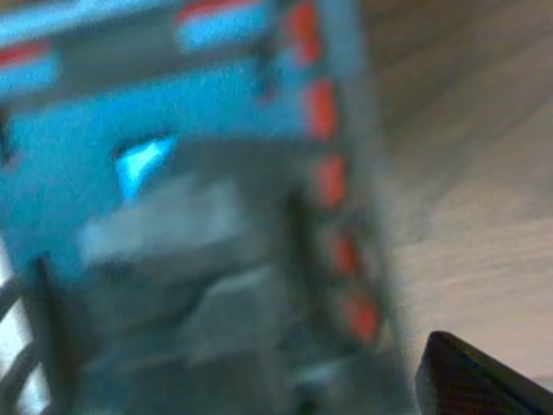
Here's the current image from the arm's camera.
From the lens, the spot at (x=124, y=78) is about 112 mm away.
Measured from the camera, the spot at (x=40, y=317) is 124 mm away.
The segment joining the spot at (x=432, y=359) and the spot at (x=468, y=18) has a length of 75 mm.
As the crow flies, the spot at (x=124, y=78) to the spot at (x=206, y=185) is 31 mm.
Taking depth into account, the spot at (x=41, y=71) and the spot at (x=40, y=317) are 59 mm apart.
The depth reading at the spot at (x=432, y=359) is 101 mm.
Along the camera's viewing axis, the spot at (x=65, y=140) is 112 mm out.
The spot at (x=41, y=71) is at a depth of 106 mm.
